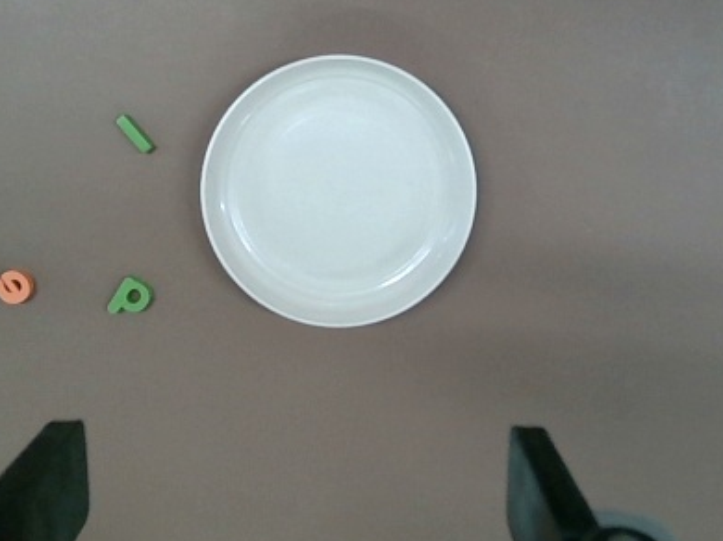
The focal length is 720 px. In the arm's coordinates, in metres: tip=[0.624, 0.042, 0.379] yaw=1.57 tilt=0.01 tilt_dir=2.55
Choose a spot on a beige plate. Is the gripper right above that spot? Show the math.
Beige plate: pixel (338, 191)
Spot straight below the gripper: (328, 207)
Gap right in the picture ≈ 0.007 m
Gap up in the picture ≈ 0.012 m
Picture right, in the arm's axes = (cos(yaw), sin(yaw)) = (cos(1.57), sin(1.57)) = (0.001, 1.000)
Picture up, in the arm's axes = (-sin(yaw), cos(yaw)) = (-1.000, 0.001)
Move = gap right × picture right + gap up × picture up = 0.007 × (0.001, 1.000) + 0.012 × (-1.000, 0.001) = (-0.012, 0.007) m
Goal = tip + move = (0.624, 0.042) + (-0.012, 0.007) = (0.612, 0.049) m
Length of the move = √((-0.012)² + 0.007²) = 0.014 m
Lined up (within 0.02 m)? 0.014 < 0.02, so yes
